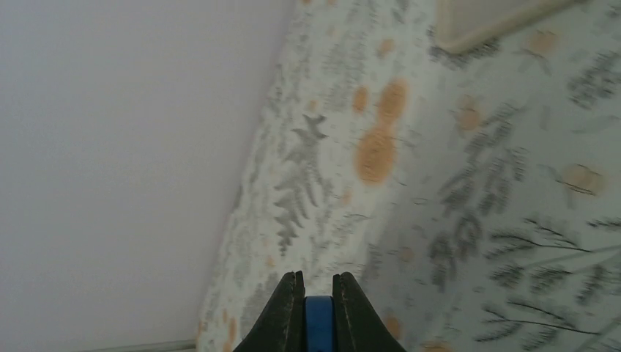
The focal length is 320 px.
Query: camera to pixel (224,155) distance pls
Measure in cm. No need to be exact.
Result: around 48 centimeters
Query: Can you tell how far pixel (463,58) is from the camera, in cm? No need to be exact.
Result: around 19 centimeters
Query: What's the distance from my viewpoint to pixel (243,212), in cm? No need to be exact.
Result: around 46 centimeters
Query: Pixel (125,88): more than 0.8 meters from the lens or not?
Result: no
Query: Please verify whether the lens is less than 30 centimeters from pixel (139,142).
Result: no
